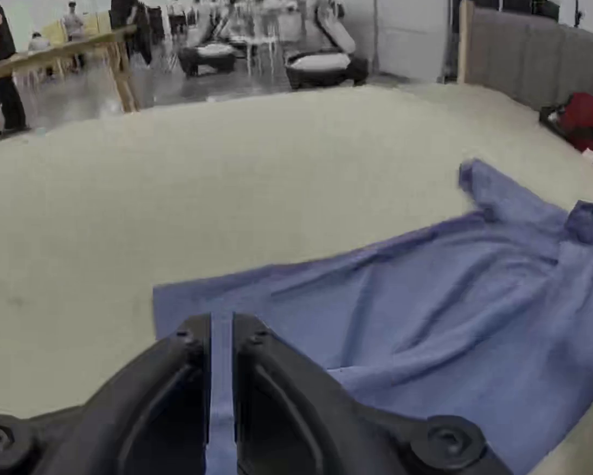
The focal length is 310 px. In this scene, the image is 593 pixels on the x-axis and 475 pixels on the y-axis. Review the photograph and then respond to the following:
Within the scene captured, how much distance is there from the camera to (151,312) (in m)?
0.292

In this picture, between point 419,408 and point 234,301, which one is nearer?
point 419,408

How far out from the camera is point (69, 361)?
9.10 inches

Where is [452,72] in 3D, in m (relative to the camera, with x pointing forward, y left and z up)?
(2.457, -1.570, 1.435)

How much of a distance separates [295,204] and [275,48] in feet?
9.912

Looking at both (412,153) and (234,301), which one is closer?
(234,301)

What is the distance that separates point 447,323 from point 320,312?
13.5 centimetres

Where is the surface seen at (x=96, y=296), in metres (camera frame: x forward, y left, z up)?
(0.297, 0.220, -0.077)

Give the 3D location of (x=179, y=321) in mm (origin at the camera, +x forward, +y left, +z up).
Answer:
(287, 111, -86)

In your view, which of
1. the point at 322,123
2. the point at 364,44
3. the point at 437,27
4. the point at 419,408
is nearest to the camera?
the point at 419,408

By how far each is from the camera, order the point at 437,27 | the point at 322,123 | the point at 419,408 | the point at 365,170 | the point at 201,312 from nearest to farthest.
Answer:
the point at 419,408 → the point at 201,312 → the point at 365,170 → the point at 322,123 → the point at 437,27

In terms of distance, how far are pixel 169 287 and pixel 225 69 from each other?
3610mm

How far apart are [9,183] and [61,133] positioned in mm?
315

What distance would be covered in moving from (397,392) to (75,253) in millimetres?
412

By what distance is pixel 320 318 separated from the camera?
30.3 cm

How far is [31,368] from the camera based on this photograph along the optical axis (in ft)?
0.698

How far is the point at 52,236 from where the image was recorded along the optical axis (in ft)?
1.199

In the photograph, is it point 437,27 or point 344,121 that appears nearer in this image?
point 344,121

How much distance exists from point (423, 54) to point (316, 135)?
267.1 centimetres

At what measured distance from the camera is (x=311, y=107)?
833mm

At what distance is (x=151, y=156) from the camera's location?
0.579 m

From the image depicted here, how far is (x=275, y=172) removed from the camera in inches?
20.77

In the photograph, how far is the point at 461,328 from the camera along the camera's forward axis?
289 millimetres
